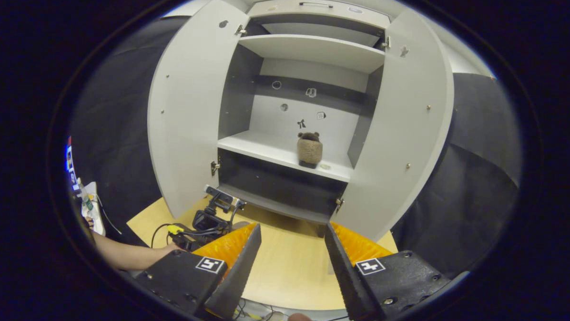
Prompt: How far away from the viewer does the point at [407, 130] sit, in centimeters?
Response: Roughly 17 cm.

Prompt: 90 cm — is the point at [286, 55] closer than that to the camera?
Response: Yep

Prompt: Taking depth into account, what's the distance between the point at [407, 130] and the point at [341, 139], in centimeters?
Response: My estimate is 48 cm.

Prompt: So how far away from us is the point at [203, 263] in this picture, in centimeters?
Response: 6 cm, roughly.

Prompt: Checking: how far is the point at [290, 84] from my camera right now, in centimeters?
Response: It's roughly 62 cm from the lens.

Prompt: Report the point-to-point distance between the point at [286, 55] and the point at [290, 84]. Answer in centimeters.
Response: Straight line: 17 cm.

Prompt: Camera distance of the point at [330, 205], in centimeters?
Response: About 56 cm from the camera.

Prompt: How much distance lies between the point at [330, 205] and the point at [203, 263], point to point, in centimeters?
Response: I'd say 57 cm.

